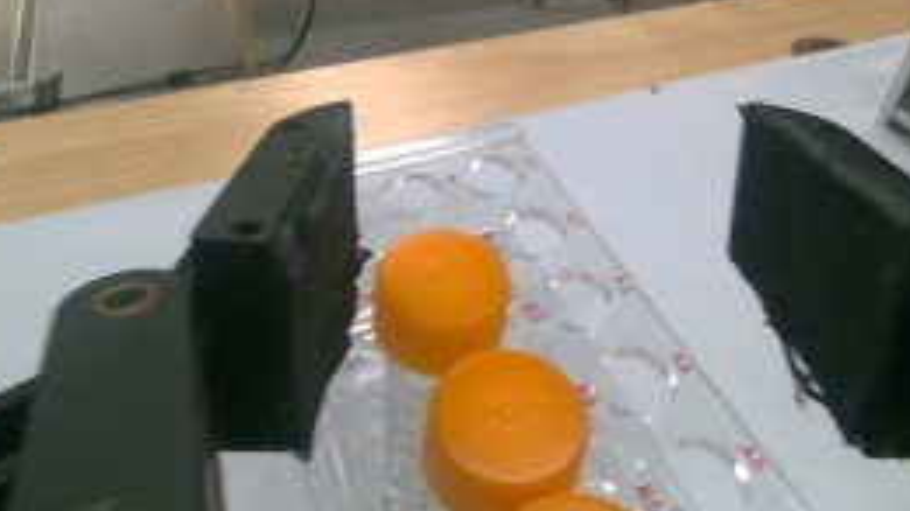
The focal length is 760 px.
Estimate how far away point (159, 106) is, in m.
0.384
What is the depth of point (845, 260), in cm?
8.6
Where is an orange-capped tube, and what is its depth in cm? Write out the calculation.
Position in the image: (509, 414)
Opposite edges: (425, 460), (582, 460)
Size in pixels = 582 - 425 = 157 px
Physical size: about 2.0 cm
Distance = focal length * physical size / size in pixels = 760 * 2.0 / 157 = 9.7 cm
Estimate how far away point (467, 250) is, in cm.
11.7
